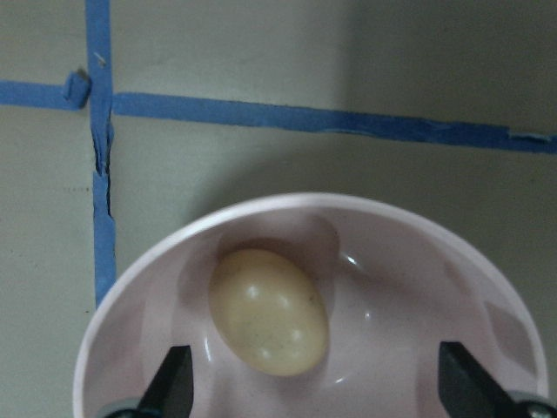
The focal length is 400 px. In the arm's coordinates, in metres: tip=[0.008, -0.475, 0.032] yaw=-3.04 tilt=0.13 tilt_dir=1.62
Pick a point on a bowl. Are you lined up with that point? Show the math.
Bowl: pixel (405, 286)
Spot straight below the gripper: (311, 351)
Gap right in the image ≈ 0.040 m
Gap up in the image ≈ 0.021 m
Image right, in the arm's axes = (cos(yaw), sin(yaw)) = (cos(-3.04), sin(-3.04)) = (-0.995, -0.101)
Image up, in the arm's axes = (-sin(yaw), cos(yaw)) = (0.101, -0.995)
Move = gap right × image right + gap up × image up = 0.040 × (-0.995, -0.101) + 0.021 × (0.101, -0.995) = (-0.038, -0.025) m
Target = tip + move = (0.008, -0.475) + (-0.038, -0.025) = (-0.030, -0.500) m
Length of the move = √((-0.038)² + (-0.025)²) = 0.045 m
Lined up (within 0.02 m)? 0.045 ≥ 0.02, so no
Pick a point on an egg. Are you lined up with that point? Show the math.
Egg: pixel (265, 304)
Spot straight below the gripper: (311, 351)
Gap right in the image ≈ -0.019 m
Gap up in the image ≈ 0.020 m
Image right, in the arm's axes = (cos(yaw), sin(yaw)) = (cos(-3.04), sin(-3.04)) = (-0.995, -0.101)
Image up, in the arm's axes = (-sin(yaw), cos(yaw)) = (0.101, -0.995)
Move = gap right × image right + gap up × image up = -0.019 × (-0.995, -0.101) + 0.020 × (0.101, -0.995) = (0.021, -0.018) m
Target = tip + move = (0.008, -0.475) + (0.021, -0.018) = (0.029, -0.493) m
Length of the move = √(0.021² + (-0.018)²) = 0.028 m
Lined up (within 0.02 m)? 0.028 ≥ 0.02, so no
